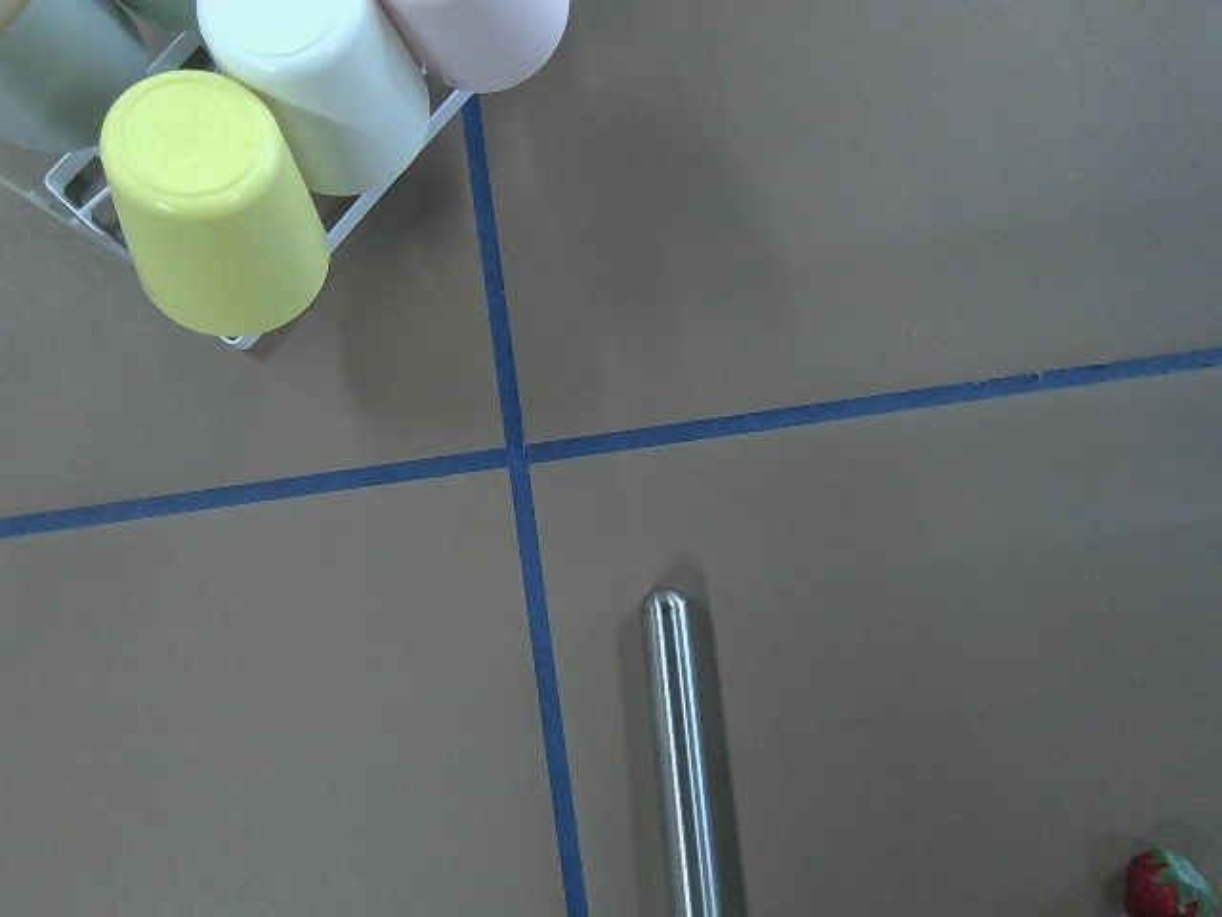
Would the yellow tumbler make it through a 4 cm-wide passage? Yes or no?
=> no
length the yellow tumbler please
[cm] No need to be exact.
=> 10 cm
